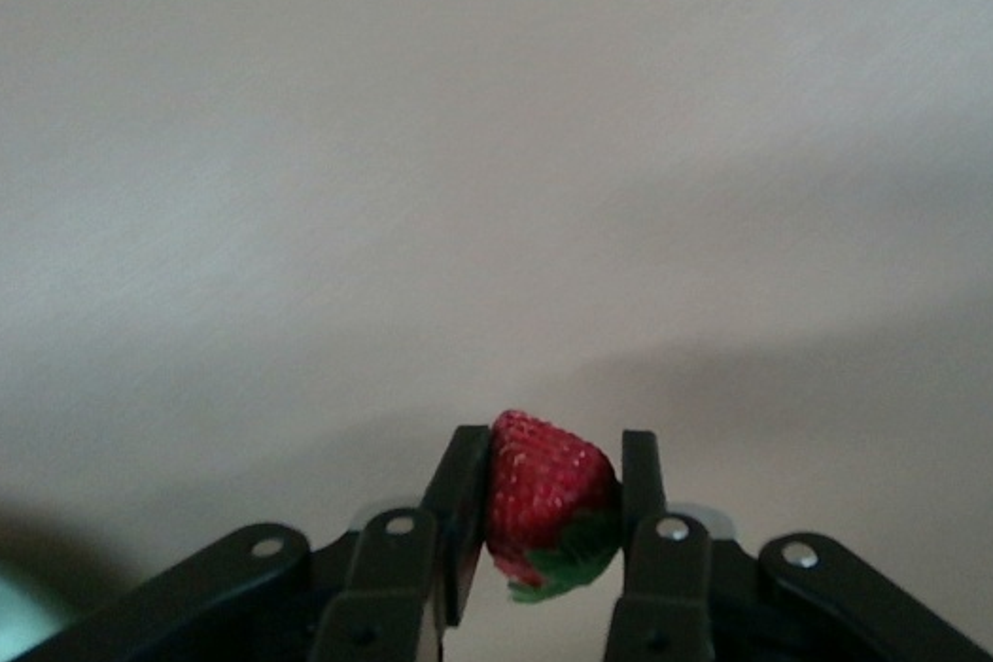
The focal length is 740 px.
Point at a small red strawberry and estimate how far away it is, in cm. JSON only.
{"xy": [545, 492], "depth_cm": 13.6}
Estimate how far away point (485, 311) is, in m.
0.233
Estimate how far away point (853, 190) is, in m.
0.239
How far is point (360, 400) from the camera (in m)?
0.232
